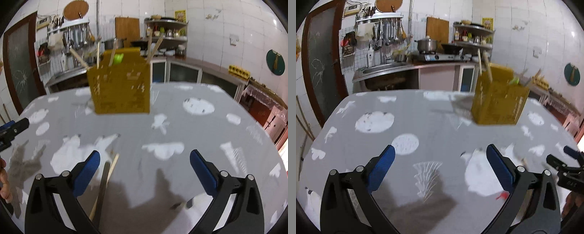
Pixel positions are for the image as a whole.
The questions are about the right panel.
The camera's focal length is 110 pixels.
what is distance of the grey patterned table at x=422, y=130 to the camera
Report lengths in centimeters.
26.5
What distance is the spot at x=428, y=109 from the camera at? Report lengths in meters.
0.340
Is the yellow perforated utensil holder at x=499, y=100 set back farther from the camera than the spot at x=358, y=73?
No
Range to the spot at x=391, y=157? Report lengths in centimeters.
10.0
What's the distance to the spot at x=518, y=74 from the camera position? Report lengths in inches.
50.5
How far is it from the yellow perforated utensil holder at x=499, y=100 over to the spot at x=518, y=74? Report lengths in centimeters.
155.9
